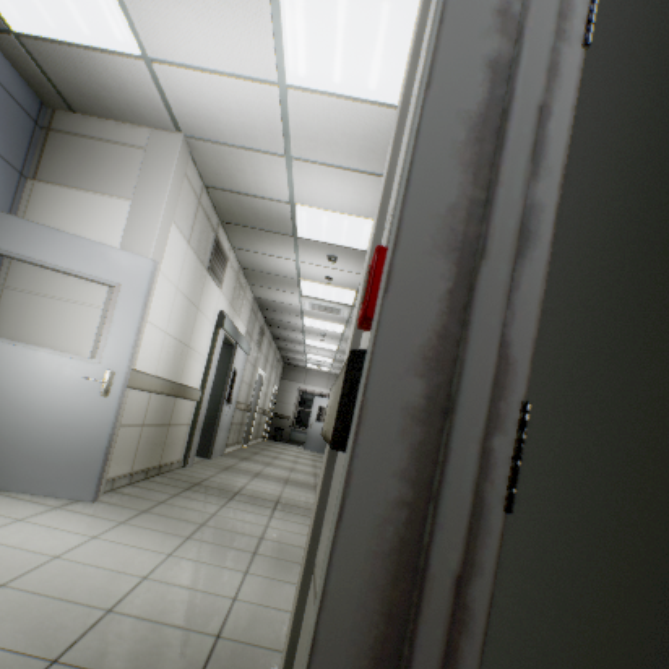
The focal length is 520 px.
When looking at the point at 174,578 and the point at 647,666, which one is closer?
the point at 647,666

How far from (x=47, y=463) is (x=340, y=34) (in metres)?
3.61

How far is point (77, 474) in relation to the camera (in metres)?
3.90

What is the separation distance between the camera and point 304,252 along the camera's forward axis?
23.8 feet

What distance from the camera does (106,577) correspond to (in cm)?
257

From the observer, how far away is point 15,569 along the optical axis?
2.40 metres

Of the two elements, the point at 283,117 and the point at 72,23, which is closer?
the point at 72,23

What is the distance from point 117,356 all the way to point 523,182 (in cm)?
387

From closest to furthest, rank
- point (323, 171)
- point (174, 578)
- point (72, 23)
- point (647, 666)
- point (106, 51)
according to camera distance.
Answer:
1. point (647, 666)
2. point (174, 578)
3. point (72, 23)
4. point (106, 51)
5. point (323, 171)

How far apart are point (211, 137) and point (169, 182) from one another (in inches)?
21.7

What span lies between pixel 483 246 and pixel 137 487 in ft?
16.7

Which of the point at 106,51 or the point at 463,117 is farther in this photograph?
the point at 106,51

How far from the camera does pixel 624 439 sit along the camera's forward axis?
81 cm

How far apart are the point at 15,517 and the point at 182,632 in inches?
69.8

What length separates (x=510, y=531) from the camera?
0.80m

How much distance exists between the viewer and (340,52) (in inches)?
132

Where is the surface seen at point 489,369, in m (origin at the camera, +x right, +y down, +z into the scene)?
(0.23, 0.06, 0.80)

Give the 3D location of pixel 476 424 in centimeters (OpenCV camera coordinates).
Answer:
(21, 14, 78)

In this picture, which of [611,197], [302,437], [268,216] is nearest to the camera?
[611,197]

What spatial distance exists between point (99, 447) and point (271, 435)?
18249mm

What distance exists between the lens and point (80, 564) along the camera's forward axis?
8.75 ft

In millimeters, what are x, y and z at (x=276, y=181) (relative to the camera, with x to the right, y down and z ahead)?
(-595, -1521, 5269)

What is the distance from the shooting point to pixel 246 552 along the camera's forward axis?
11.9ft
